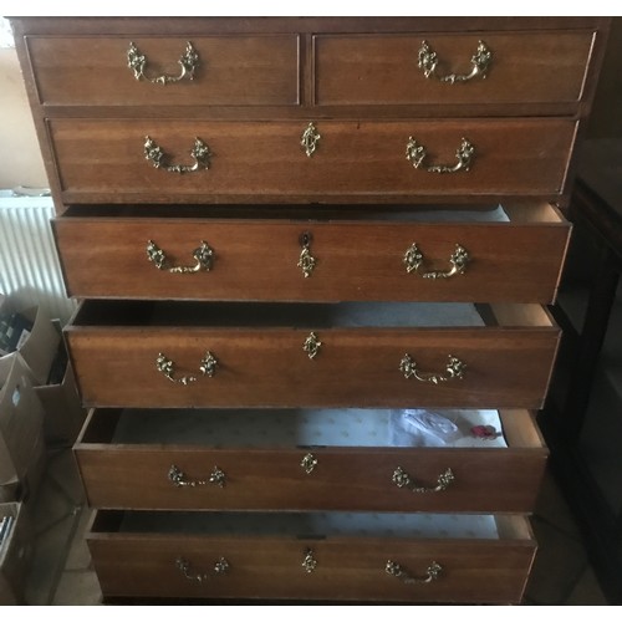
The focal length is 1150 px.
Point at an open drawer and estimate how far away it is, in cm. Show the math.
Position in the image: (314, 254)
Endpoints: (60, 254), (560, 254)
Apparent size = 560 − 60 = 500 px
True size ≈ 101.9 cm
Distance from the camera = focal length × true size ÷ apparent size = 1150 × 101.9 ÷ 500 = 234.4 cm
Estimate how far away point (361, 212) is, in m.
2.684
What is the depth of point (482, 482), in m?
2.604
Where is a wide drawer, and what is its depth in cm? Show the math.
Position in the image: (302, 174)
Endpoints: (56, 159), (567, 156)
Apparent size = √((567 − 56)² + (159 − 156)²) = 511 px
True size ≈ 101.1 cm
Distance from the camera = focal length × true size ÷ apparent size = 1150 × 101.1 ÷ 511 = 227.5 cm
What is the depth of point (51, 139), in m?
2.272
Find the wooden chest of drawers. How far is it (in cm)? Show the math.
Position in the image: (311, 291)
Endpoints: (306, 18), (316, 595)
Apparent size = √((316 − 306)² + (595 − 18)²) = 577 px
True size ≈ 120.2 cm
Distance from the camera = focal length × true size ÷ apparent size = 1150 × 120.2 ÷ 577 = 239.6 cm
